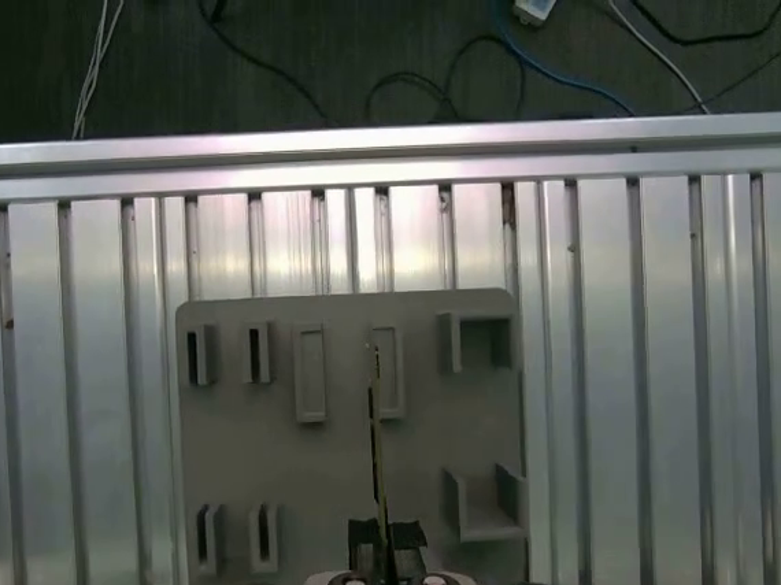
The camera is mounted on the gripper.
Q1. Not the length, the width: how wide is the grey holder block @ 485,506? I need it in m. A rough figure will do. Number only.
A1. 0.05

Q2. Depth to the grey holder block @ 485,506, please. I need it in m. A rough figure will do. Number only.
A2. 0.33

